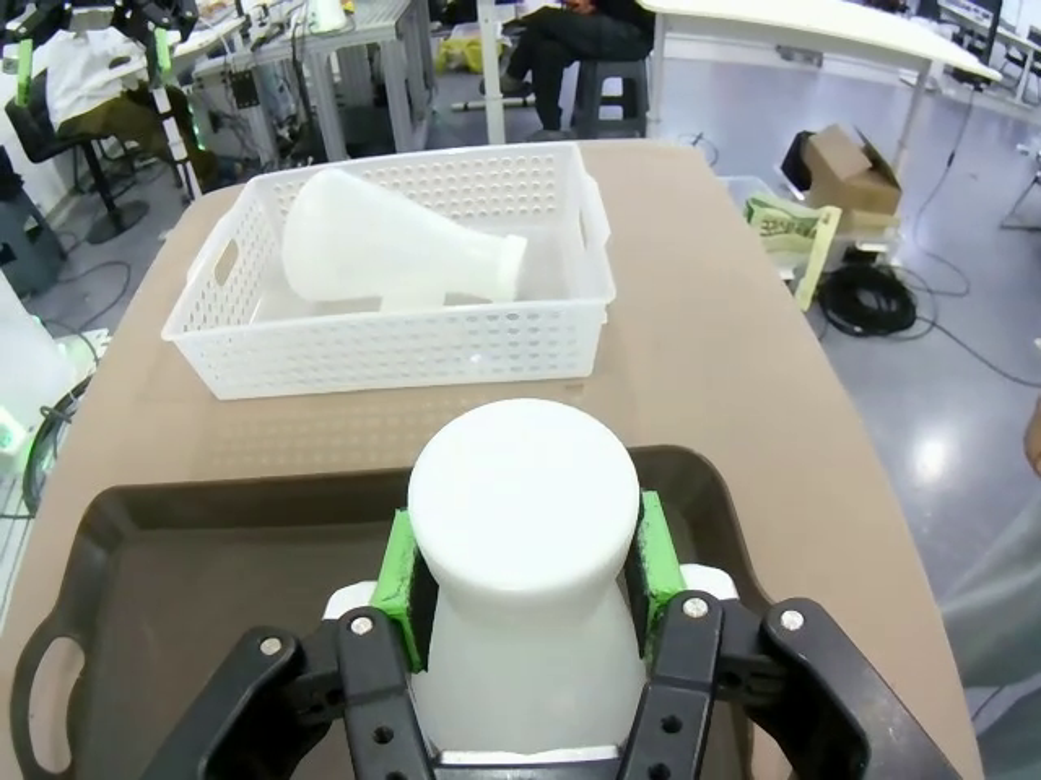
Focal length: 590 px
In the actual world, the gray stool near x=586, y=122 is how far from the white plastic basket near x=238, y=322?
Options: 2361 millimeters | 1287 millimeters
2361 millimeters
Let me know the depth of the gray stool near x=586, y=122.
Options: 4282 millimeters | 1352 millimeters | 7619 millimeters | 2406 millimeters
2406 millimeters
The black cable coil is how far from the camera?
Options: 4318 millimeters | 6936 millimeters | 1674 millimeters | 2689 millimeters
1674 millimeters
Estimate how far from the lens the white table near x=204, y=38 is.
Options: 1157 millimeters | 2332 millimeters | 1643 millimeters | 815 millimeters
1643 millimeters
